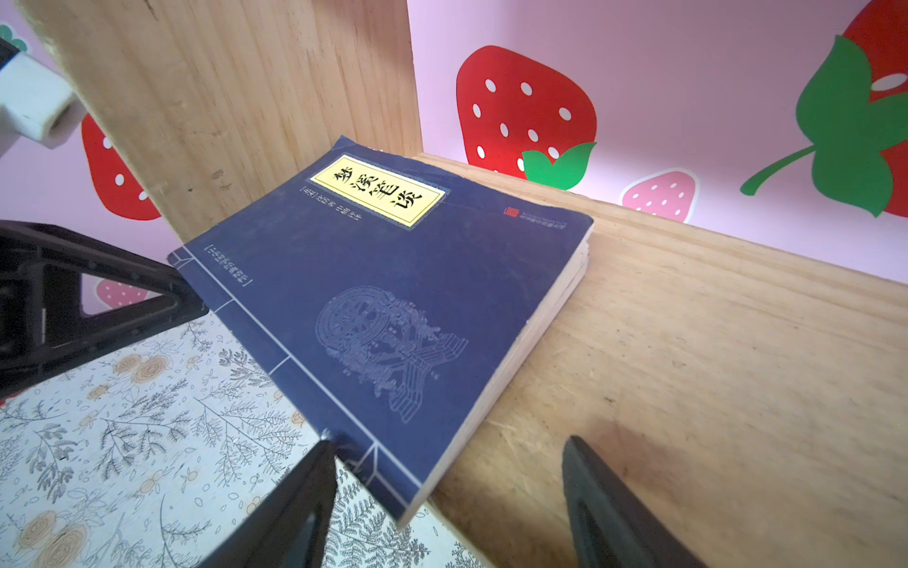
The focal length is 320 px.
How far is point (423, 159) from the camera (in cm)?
29.7
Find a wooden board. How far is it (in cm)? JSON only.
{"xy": [222, 91], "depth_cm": 17.4}
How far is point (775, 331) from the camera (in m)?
0.135
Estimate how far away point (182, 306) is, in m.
0.168
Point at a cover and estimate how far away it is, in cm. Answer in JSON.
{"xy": [379, 277], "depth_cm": 14.1}
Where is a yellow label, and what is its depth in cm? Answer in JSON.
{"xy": [395, 196], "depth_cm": 18.1}
